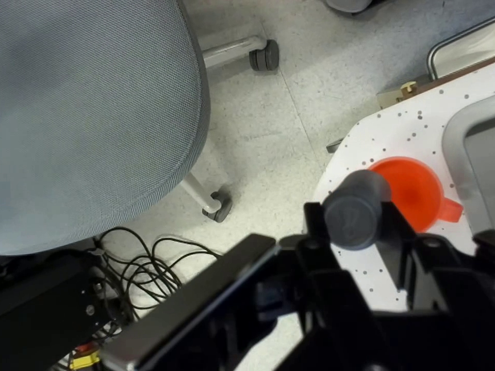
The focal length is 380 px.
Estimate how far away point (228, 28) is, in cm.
84.0
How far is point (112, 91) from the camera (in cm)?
43.9
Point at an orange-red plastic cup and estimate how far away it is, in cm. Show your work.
Location: (425, 206)
Opposite edges: (388, 158), (439, 219)
Size in the image = √((439 − 388)² + (219 − 158)²) = 80 px
Actual size ≈ 5.5 cm
Depth = focal length × actual size / size in the image = 380 × 5.5 / 80 = 26.1 cm
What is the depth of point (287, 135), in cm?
86.6
